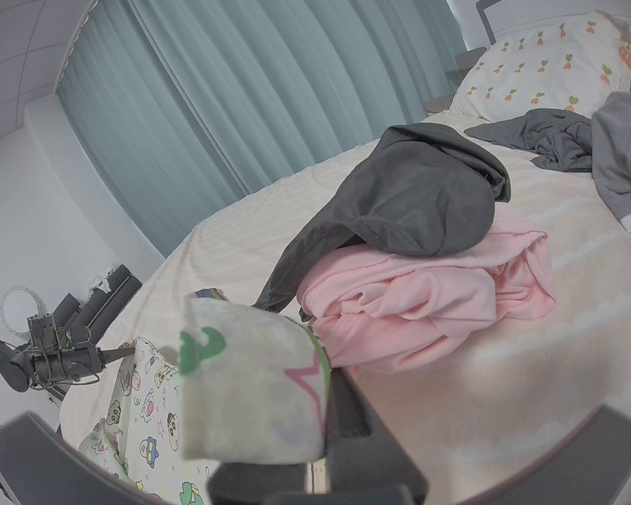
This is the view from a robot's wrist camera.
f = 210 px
Tell me the distance from the viewpoint to the point at [218, 128].
(A) 187.4 cm
(B) 118.8 cm
Answer: (B) 118.8 cm
What's the camera's distance to the point at [129, 296]?
(A) 175.3 cm
(B) 86.5 cm
(C) 42.7 cm
Answer: (A) 175.3 cm
Along the viewing direction, how far away is the point at [250, 83]?
(A) 418.4 cm
(B) 203.1 cm
(C) 98.6 cm
Answer: (C) 98.6 cm
Find the depth of the point at [400, 117].
(A) 100.5 cm
(B) 53.9 cm
(C) 187.3 cm
(D) 349.0 cm
Answer: (A) 100.5 cm
Is the point at [474, 134] in excess of 20 cm from the lens?
(A) Yes
(B) No
Answer: (A) Yes
